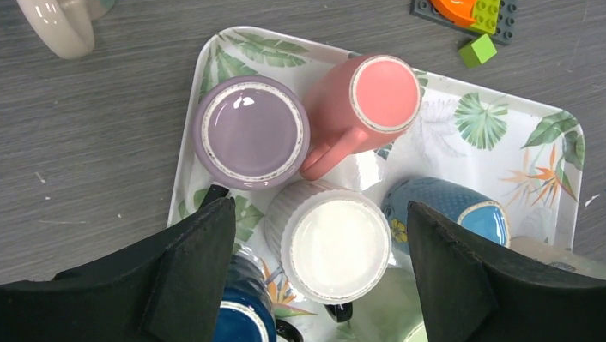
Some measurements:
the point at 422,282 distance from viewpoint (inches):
5
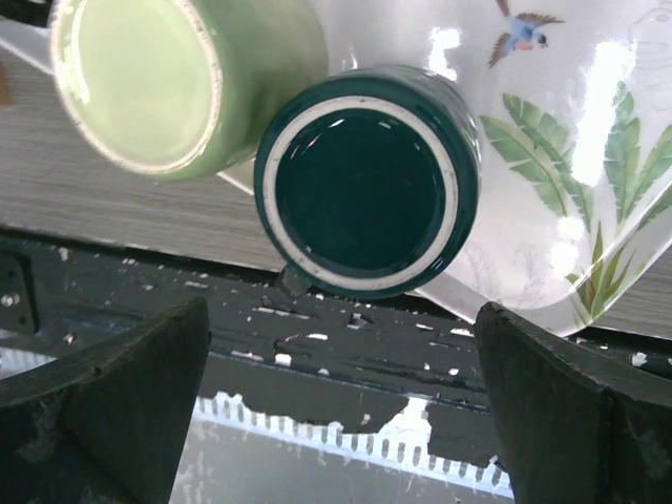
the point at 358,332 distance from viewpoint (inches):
11
